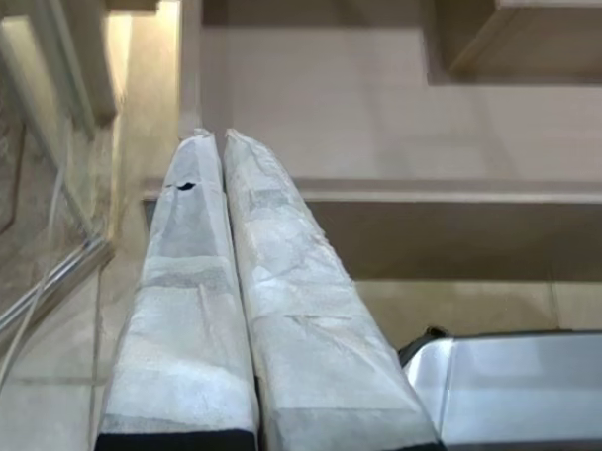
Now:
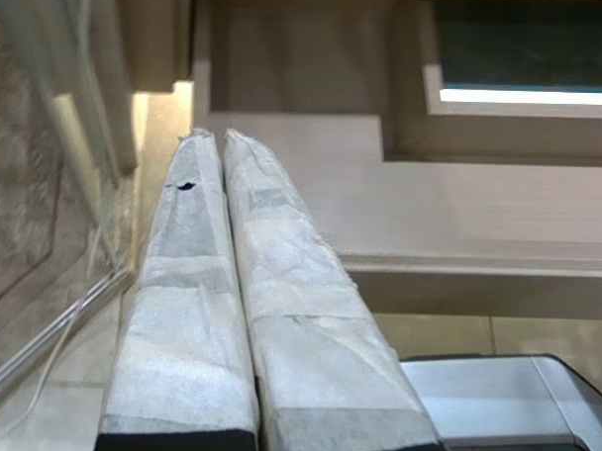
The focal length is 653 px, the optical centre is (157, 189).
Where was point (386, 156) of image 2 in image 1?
[431, 79]
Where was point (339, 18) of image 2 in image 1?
out of view
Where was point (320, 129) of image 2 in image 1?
[344, 46]
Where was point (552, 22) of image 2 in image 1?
out of view
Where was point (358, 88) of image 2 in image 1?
out of view
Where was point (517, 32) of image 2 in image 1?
out of view
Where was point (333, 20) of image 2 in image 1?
out of view
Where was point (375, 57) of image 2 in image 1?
out of view
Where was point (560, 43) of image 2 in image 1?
out of view
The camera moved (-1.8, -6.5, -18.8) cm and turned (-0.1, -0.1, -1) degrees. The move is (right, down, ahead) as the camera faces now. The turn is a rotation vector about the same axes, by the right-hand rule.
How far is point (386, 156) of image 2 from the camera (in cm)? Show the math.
In image 1: (431, 79)
Lens distortion: small
With the camera's turn undone = (431, 79) rotated by (0.1, 0.1, 1) degrees = (434, 83)
Parallax in y = 83 − 156 = -73 px
Pixels from centre = 83 − 189 = -106 px
Depth = (focal length × move down − pixels from centre × move ahead) / parallax = (653 × (-6.5) − (-106) × (-18.8)) / (-73) = (-4244.5 − 1992.8) / (-73) = -6237.3 / (-73) = 85.4 cm
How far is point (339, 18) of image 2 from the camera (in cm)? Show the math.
In image 1: out of view, so can't triangulate
Depth by eye ≈ 89.6 cm
